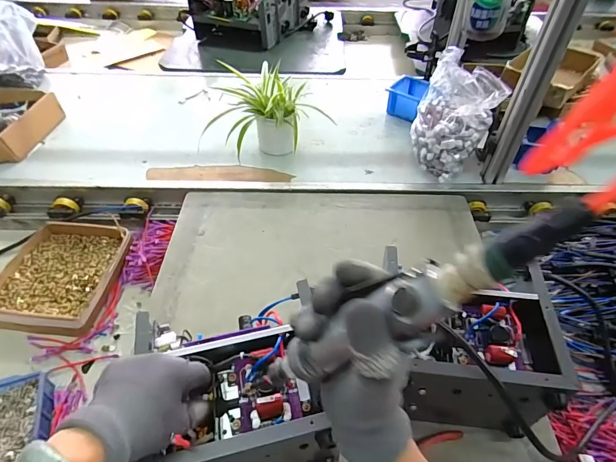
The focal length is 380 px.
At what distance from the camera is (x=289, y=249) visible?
713mm

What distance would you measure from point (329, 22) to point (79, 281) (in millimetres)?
1253

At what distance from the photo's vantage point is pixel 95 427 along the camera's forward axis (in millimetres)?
306

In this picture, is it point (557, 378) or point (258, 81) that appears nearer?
point (557, 378)

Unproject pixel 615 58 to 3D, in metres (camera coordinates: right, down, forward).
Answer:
(1.211, -0.679, 1.450)

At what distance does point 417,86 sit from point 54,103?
934 mm

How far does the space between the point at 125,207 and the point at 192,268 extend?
0.798 ft

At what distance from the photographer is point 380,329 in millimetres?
246

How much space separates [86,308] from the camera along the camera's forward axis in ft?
2.21

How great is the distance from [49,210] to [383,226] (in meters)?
0.69

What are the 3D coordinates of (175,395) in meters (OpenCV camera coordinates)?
(-0.120, 0.149, 0.352)

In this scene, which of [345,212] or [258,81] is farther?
[258,81]

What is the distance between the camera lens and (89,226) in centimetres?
80.9

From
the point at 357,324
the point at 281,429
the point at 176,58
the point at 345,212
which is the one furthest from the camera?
the point at 176,58

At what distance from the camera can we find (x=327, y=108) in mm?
1067

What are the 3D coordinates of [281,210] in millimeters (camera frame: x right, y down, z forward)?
(-53, -43, 779)

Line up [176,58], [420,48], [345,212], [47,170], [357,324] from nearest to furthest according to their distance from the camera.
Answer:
1. [357,324]
2. [345,212]
3. [47,170]
4. [420,48]
5. [176,58]

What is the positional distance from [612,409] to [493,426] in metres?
0.20

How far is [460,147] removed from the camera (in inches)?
30.38

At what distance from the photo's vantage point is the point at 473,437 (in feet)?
1.62

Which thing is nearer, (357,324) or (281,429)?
(357,324)

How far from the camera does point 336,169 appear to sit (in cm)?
86.1

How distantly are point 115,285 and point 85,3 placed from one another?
4.787ft
